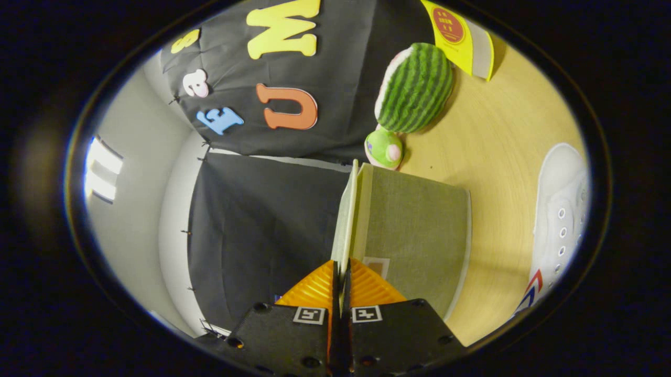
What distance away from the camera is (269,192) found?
103.6 centimetres

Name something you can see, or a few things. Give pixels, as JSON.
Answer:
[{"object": "storage box lid", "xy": [347, 209]}, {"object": "worktop", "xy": [498, 136]}]

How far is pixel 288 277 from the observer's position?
0.90 metres

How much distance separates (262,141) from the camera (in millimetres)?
908

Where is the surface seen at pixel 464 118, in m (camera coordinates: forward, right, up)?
(0.222, 0.232, 0.155)

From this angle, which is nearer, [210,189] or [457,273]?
[457,273]

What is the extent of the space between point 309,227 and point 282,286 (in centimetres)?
50.8

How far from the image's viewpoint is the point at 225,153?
1093 mm

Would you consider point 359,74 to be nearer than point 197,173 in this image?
Yes

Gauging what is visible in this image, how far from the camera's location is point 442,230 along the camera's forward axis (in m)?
0.17

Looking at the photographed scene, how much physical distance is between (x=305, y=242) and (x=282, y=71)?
1.02m

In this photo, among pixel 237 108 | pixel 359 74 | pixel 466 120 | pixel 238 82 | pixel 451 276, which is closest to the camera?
pixel 451 276

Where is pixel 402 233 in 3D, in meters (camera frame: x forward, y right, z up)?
(0.156, 0.063, -0.050)

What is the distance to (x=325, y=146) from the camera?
84.9cm

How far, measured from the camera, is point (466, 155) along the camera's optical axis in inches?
8.84

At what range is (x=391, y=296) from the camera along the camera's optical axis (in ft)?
0.26

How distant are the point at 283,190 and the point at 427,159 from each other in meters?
0.90

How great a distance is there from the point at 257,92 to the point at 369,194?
76.1 centimetres
